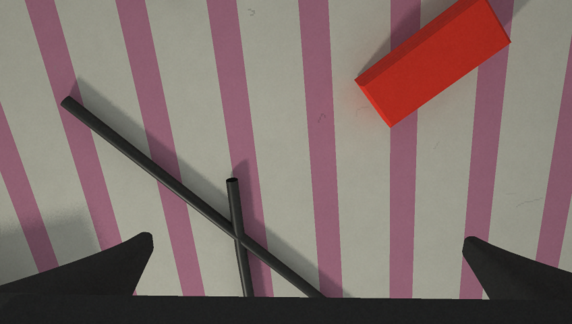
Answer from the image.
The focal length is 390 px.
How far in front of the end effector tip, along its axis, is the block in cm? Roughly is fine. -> 4 cm
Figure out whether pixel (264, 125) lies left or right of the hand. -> left
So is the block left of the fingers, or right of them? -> right
